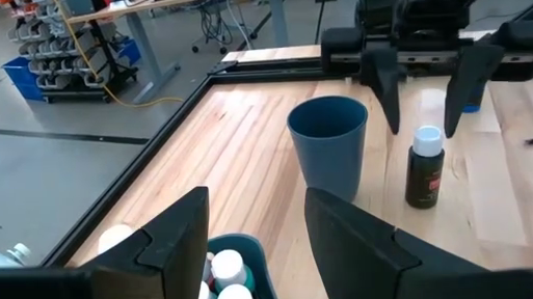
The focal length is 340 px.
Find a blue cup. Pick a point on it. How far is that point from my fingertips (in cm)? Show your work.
Where the fingertips would meet: pixel (259, 205), depth: about 11.0 cm
Blue cup: pixel (327, 118), depth: about 42.0 cm
Ahead = object depth - fingertip depth = 42.0 - 11.0 = 31.0 cm
Right of the fingertips: about 11.4 cm
Down from the fingertips: about -5.3 cm
Distance = sqrt(ahead^2 + right^2 + down^2) = sqrt(31.0^2 + 11.4^2 + (-5.3)^2) = 33.5 cm
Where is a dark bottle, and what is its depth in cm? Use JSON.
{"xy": [425, 153], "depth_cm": 35.5}
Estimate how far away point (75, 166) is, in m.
2.475
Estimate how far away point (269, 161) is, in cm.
54.3
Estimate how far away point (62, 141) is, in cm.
283.0
